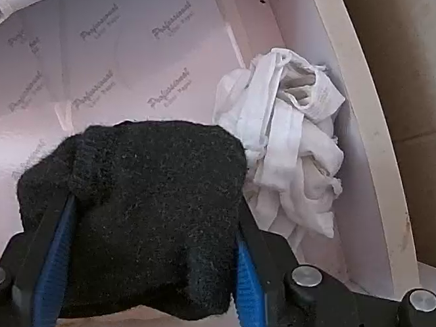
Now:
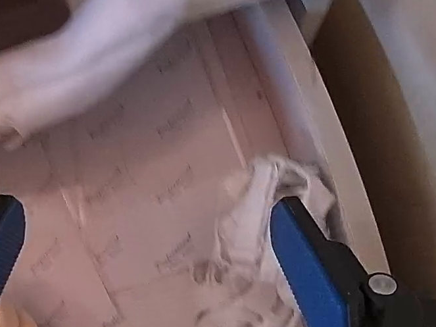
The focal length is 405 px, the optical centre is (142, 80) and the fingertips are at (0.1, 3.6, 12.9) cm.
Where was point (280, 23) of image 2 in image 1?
out of view
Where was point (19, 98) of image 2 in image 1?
out of view
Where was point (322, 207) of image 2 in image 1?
[332, 105]
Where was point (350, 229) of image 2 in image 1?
[361, 136]
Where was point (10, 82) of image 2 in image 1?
out of view
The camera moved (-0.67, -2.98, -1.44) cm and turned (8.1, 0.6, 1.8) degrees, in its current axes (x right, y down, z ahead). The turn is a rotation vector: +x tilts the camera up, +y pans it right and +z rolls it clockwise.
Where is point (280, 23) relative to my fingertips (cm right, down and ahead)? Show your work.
In image 1: out of view, so can't triangulate
Depth by eye ≈ 25.3 cm
Right of the camera ≈ 9.1 cm
Down from the camera ≈ -3.8 cm
Offset = (right, down, depth) - fingertips = (9.1, -3.8, 25.3) - (0.1, 3.6, 12.9) = (9.0, -7.4, 12.4) cm
Between the fingers? no
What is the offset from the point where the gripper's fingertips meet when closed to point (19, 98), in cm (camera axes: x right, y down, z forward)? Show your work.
In image 1: out of view, so can't triangulate
Depth by eye ≈ 17.7 cm
Right of the camera ≈ -5.6 cm
Down from the camera ≈ 0.8 cm
Offset = (right, down, depth) - fingertips = (-5.6, 0.8, 17.7) - (0.1, 3.6, 12.9) = (-5.7, -2.8, 4.8) cm
Between the fingers? no
